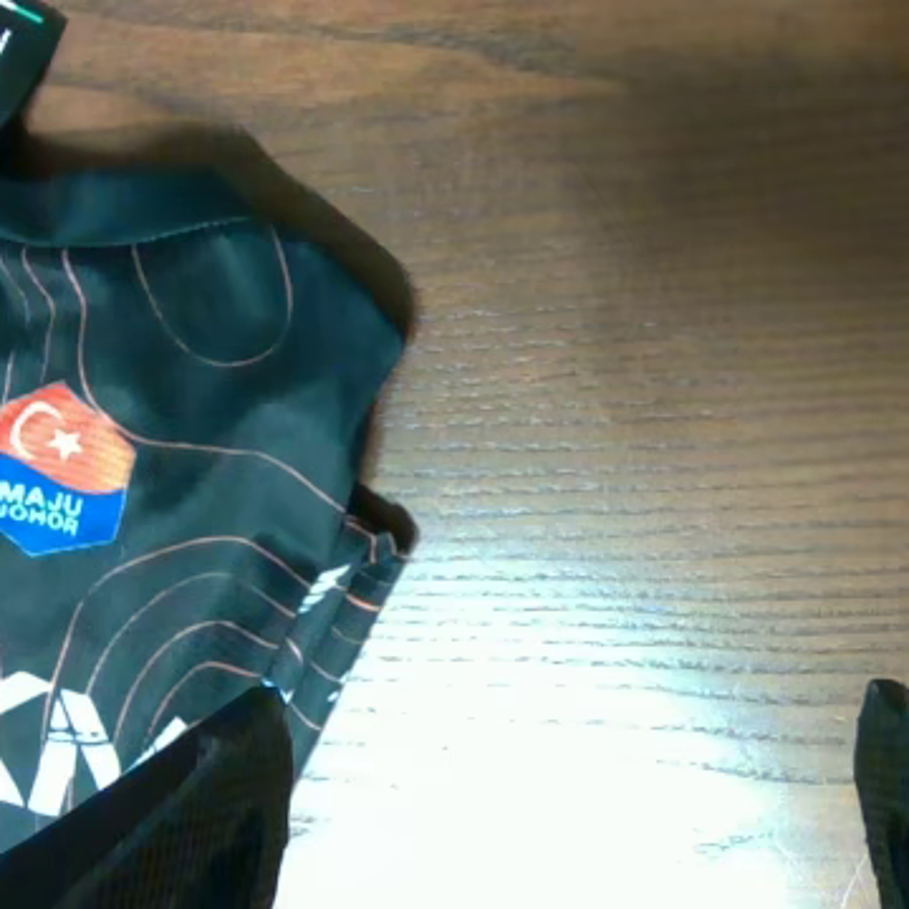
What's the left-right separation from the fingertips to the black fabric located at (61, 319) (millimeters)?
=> left 121
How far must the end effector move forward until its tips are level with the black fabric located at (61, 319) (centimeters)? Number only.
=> 11.7
